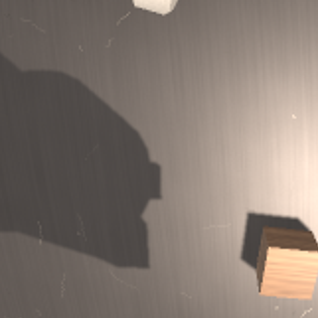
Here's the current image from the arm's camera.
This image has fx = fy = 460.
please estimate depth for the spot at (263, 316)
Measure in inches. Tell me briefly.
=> The distance from the camera to the spot at (263, 316) is 8.3 inches.
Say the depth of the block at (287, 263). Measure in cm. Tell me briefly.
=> The camera sees the block at (287, 263) at a depth of 17.8 centimeters.
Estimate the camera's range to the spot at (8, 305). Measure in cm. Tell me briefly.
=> In this image, the depth of the spot at (8, 305) is roughly 22.6 centimeters.
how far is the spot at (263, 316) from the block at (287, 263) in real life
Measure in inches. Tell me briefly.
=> The distance of the block at (287, 263) from the spot at (263, 316) is about 1.8 inches.
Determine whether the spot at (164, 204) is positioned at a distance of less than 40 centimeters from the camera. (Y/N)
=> Y
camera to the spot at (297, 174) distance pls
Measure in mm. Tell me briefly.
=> The spot at (297, 174) appears at a camera distance of 192 millimeters.
